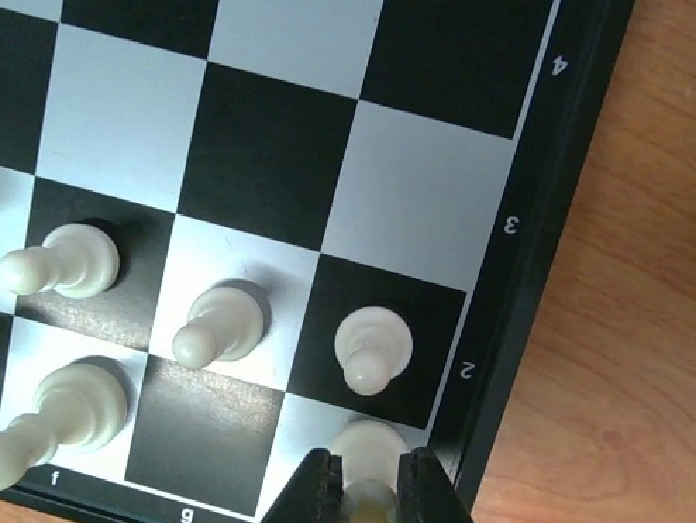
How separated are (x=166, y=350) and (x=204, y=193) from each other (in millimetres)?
35

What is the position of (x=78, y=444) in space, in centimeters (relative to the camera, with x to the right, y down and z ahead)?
(-5.5, 3.7, 11.2)

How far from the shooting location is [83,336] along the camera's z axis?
0.122 meters

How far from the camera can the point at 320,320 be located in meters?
0.116

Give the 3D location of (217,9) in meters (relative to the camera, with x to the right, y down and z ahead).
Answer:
(-0.026, -0.050, 0.111)

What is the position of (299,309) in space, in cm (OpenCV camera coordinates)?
(-1.0, 1.0, 11.6)

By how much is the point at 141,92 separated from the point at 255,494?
90mm

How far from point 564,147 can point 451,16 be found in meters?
0.033

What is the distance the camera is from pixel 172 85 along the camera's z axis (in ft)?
0.372

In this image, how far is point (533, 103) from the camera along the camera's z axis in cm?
10.7

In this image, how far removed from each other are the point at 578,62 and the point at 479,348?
5.9 cm

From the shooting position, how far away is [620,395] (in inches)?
5.01

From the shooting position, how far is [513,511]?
0.438 ft

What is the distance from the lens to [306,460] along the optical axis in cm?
8.3

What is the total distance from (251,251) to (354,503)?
0.181ft

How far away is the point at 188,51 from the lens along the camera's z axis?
0.112 m

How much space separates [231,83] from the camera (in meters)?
0.112

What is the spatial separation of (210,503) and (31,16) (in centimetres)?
11.0
